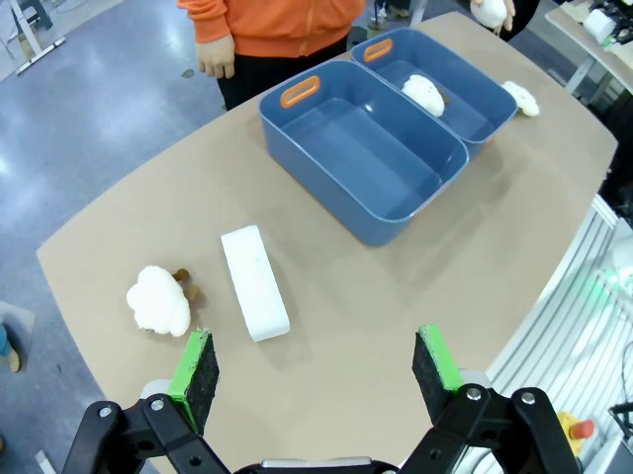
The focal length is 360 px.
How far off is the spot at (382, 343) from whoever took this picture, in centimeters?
45.8
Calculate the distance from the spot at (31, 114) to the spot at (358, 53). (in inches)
92.9
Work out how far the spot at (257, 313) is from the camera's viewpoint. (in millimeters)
395
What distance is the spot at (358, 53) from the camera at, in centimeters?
58.3
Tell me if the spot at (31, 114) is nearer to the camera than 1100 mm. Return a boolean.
false
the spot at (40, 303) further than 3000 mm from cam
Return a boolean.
false
